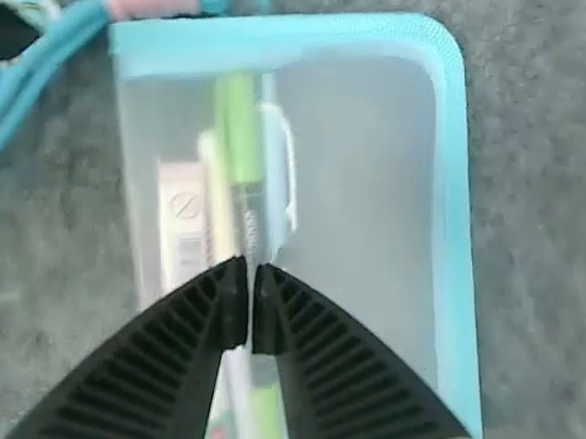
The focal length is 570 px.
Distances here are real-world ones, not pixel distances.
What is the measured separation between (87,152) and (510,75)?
16.8 centimetres

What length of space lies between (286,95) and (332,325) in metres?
0.124

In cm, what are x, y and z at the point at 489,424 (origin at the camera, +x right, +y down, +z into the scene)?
(8.2, 8.5, 24.4)

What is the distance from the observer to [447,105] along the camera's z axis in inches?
8.81

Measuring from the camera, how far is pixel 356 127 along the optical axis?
0.223m

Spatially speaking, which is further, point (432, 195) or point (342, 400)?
point (432, 195)

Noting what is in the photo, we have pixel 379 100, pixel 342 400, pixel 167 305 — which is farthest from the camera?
pixel 379 100

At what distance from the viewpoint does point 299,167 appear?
8.75 inches

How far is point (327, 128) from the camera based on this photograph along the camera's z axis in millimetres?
221

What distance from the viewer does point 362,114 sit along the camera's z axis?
0.222 m

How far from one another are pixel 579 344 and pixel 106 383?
0.213 metres

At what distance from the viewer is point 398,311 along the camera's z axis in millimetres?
235

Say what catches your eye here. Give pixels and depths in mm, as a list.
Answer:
- pouch (365,175): 226 mm
- green pen (238,130): 196 mm

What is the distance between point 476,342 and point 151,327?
6.66 inches

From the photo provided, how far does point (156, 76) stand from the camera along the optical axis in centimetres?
21.1

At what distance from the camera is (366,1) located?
0.716 ft

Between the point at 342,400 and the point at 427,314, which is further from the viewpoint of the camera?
the point at 427,314

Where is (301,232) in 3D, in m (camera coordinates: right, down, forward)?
(0.004, 0.005, 0.226)
